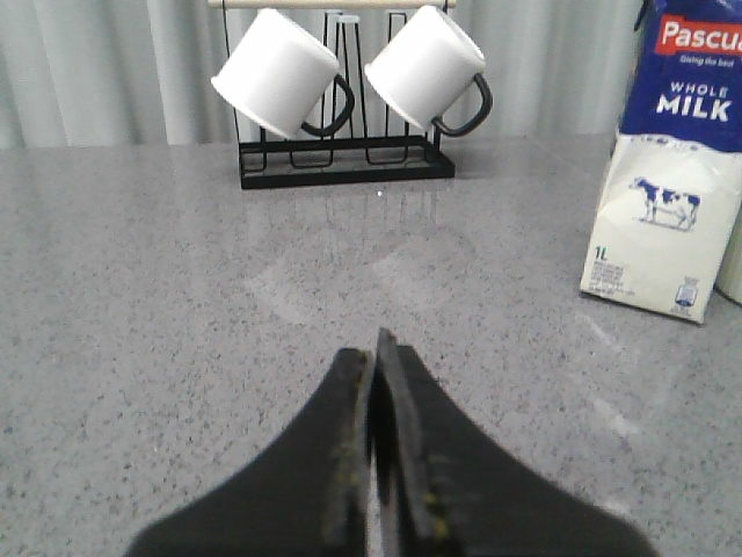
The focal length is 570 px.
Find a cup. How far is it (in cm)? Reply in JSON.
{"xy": [279, 70], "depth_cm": 49.6}
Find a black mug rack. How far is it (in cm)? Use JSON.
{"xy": [359, 157], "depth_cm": 65.7}
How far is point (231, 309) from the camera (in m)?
0.371
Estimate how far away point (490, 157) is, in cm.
68.5
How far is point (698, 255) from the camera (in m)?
0.336
